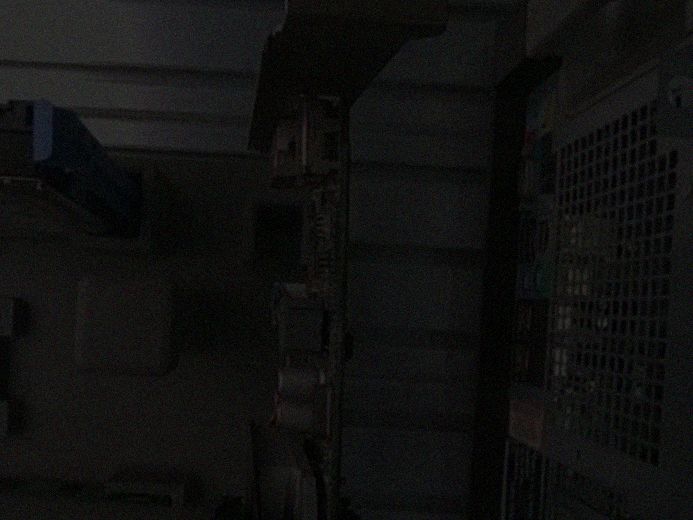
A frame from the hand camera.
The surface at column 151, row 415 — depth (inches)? Around 13.3 inches.
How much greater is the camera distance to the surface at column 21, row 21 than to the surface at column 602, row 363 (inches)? Around 3.5 inches.
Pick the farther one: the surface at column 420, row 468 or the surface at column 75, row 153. The surface at column 420, row 468.
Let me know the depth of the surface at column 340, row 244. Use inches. Around 5.4 inches.
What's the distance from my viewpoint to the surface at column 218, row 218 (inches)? Around 13.7 inches.
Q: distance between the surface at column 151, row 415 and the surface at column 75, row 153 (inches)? Around 6.8 inches.
